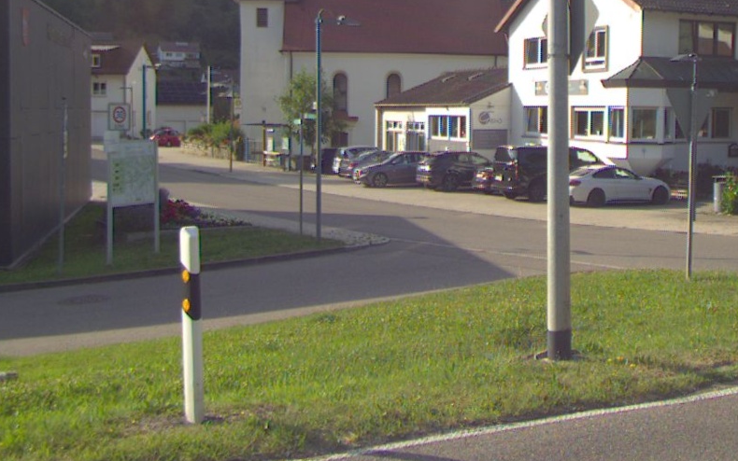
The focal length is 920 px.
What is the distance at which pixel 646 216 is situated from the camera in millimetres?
25406

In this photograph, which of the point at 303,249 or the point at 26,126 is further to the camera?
the point at 26,126

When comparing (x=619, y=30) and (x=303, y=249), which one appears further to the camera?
(x=619, y=30)

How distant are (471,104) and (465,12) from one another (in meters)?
26.7

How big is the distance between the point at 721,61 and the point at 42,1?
995 inches

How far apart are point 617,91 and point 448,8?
36144 millimetres

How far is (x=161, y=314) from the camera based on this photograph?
13.1 m

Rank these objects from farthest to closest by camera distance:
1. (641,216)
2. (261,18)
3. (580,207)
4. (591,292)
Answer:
(261,18) → (580,207) → (641,216) → (591,292)

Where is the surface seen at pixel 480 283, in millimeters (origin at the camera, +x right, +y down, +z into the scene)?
(1552, 692, 12726)

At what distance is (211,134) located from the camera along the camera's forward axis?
63.2 metres

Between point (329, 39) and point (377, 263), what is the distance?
52.0 meters

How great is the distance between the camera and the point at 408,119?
50340 mm

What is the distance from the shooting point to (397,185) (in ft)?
125

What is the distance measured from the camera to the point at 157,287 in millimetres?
15555

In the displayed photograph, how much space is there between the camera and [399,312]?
438 inches

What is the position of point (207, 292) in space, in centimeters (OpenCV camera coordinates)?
(-252, 92, 1474)

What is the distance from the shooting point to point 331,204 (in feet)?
97.1

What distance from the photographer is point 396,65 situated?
66.7 meters

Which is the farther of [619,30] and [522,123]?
[522,123]

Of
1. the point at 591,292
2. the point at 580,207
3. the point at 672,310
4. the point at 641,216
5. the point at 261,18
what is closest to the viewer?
the point at 672,310

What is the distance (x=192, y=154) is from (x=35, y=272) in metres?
42.8

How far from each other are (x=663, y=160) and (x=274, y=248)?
21948 mm

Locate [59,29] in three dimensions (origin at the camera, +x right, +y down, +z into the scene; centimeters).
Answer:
(-897, -563, 2680)
